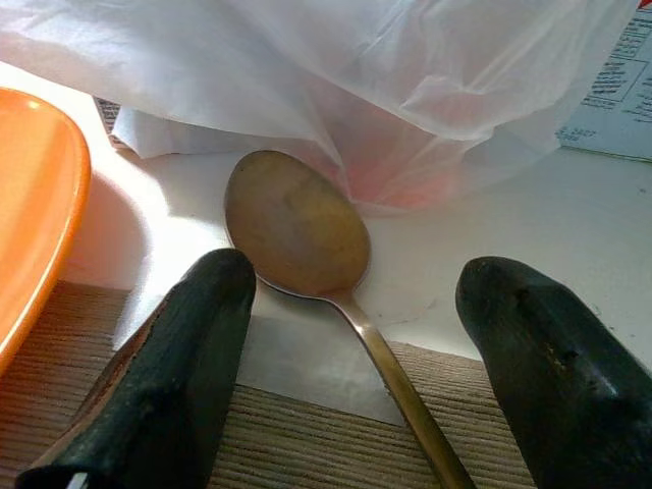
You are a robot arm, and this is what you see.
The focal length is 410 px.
The nearer to the camera, of the spot at pixel [437, 177] and the spot at pixel [11, 285], is the spot at pixel [11, 285].
Of the spot at pixel [365, 399] and the spot at pixel [193, 234], the one with the larger depth is the spot at pixel [193, 234].
The distance between the camera and the spot at pixel [58, 185] comes out to four inches.
The spot at pixel [36, 46] is at a depth of three inches.
Going straight from the spot at pixel [365, 399] to the spot at pixel [58, 185] covers four inches.
